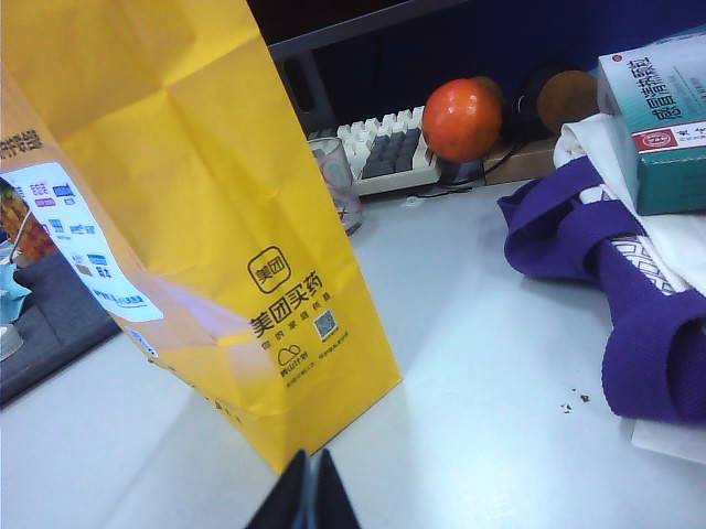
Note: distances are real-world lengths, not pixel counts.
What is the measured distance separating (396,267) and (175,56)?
0.268 m

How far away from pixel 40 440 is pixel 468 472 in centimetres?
33.2

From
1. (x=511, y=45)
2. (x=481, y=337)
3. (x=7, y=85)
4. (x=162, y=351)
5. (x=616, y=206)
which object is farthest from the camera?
(x=511, y=45)

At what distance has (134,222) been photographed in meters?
0.206

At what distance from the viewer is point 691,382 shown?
0.213 m

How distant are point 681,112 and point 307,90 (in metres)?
0.461

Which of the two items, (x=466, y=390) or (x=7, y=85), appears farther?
(x=466, y=390)

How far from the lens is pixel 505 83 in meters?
0.604

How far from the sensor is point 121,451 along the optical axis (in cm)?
34.9

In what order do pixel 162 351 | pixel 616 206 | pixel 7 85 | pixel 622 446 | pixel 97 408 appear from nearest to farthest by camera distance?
pixel 7 85, pixel 622 446, pixel 162 351, pixel 616 206, pixel 97 408

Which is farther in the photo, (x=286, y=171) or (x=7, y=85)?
(x=286, y=171)

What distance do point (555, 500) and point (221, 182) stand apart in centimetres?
20.8

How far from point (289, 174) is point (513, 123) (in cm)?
32.3

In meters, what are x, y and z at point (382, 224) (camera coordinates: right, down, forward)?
(0.023, -0.040, 0.512)

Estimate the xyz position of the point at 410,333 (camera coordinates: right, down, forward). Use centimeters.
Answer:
(3.7, 5.0, 35.6)

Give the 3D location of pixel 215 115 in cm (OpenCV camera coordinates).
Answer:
(-6.2, -6.4, 21.7)

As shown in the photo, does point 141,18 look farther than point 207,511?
No

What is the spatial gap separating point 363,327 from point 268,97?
5.27 inches

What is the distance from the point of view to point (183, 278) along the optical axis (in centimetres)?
21.9

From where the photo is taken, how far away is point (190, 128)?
8.38 inches

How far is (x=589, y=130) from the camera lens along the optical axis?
353mm

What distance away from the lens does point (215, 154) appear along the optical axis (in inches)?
8.67

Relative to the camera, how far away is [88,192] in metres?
0.197
